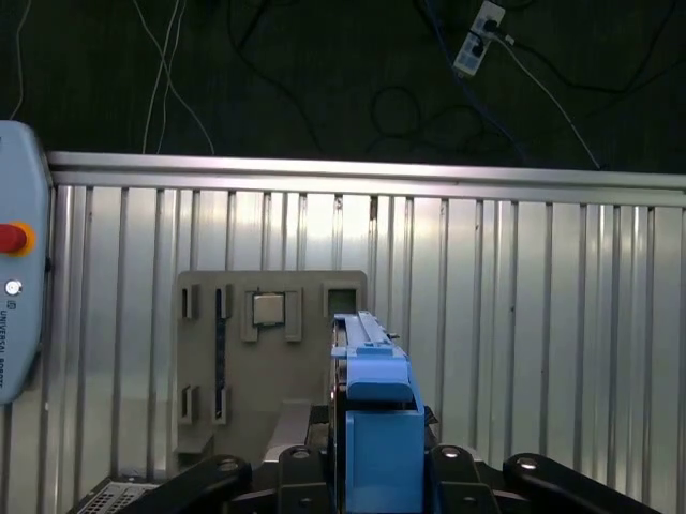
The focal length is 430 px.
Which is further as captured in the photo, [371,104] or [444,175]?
[371,104]

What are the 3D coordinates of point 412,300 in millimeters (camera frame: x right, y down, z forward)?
(81, 43, 479)

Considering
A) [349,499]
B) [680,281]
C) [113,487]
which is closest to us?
[349,499]

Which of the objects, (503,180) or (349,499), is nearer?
(349,499)

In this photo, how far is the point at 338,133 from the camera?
1310mm

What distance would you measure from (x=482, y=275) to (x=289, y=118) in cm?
99.7

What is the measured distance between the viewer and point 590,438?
47.7 centimetres

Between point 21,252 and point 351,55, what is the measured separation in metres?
1.135

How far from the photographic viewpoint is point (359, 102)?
1.310 meters

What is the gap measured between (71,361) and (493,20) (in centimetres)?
143.8

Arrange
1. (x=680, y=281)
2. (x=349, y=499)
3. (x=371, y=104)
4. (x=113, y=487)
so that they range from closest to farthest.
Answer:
(x=349, y=499) → (x=113, y=487) → (x=680, y=281) → (x=371, y=104)

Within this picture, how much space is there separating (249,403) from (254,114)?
1.055m

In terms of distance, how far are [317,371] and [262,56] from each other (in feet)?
3.785

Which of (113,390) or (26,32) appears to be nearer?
(113,390)

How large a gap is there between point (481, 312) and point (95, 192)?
455mm

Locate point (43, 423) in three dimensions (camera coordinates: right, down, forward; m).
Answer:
(-0.332, 0.181, 0.470)

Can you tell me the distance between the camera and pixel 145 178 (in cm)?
47.6

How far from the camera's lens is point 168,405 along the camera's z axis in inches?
18.60

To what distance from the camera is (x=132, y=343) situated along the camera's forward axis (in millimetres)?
472

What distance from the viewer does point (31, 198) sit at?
1.440 feet

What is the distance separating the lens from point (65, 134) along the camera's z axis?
1.310 meters

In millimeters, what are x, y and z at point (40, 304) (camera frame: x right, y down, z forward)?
(-315, 45, 442)

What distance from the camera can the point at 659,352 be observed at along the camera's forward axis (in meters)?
0.481
